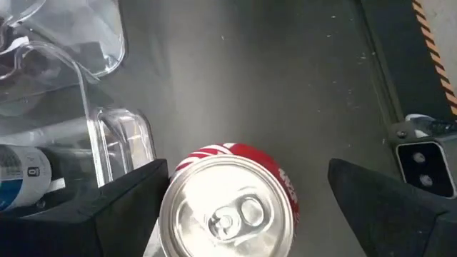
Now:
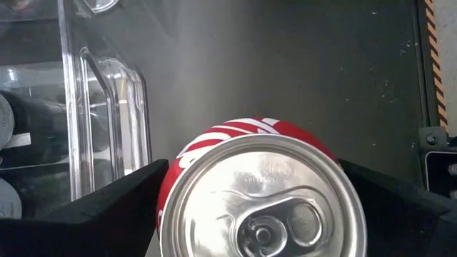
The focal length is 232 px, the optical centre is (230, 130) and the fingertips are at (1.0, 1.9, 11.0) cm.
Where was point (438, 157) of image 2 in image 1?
[406, 148]
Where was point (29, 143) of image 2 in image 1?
[64, 186]
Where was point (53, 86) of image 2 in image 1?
[78, 137]
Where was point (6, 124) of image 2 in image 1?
[45, 173]
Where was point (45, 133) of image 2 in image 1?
[74, 176]
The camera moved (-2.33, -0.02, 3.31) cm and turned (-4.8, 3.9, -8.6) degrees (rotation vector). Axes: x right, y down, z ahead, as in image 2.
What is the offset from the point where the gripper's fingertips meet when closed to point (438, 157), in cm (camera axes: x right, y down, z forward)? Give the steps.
In image 1: (406, 148)
Lens distortion: small
Corrected for the turn = (406, 148) rotated by (4.8, -3.9, 8.6) degrees = (378, 152)
Parallax in x = 378 − 438 = -60 px
Pixels from centre = 378 − 230 = 148 px
Depth = (focal length × move right − pixels from centre × move ahead) / parallax = (232 × (-2.33) − 148 × 3.31) / (-60) = (-540.56 − 489.88) / (-60) = -1030.44 / (-60) = 17.2 cm
Right of the camera ≈ 15.6 cm
Down from the camera ≈ 2.0 cm
From the fingertips = (right, down, depth) − fingertips = (15.6, 2.0, 17.2) − (1.0, 1.9, 11.0) = (14.6, 0.1, 6.2) cm
Between the fingers? no
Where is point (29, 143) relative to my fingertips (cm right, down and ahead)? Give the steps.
In image 1: (64, 186)
Lens distortion: small
Corrected for the turn = (64, 186) rotated by (4.8, -3.9, 8.6) degrees = (36, 141)
Parallax in x = 36 − 29 = 7 px, too small to triangulate
Estimated depth ≈ 17.9 cm
Right of the camera ≈ -15.7 cm
Down from the camera ≈ 1.0 cm
From the fingertips = (right, down, depth) − fingertips = (-15.7, 1.0, 17.9) − (1.0, 1.9, 11.0) = (-16.7, -0.9, 6.9) cm
Between the fingers? no
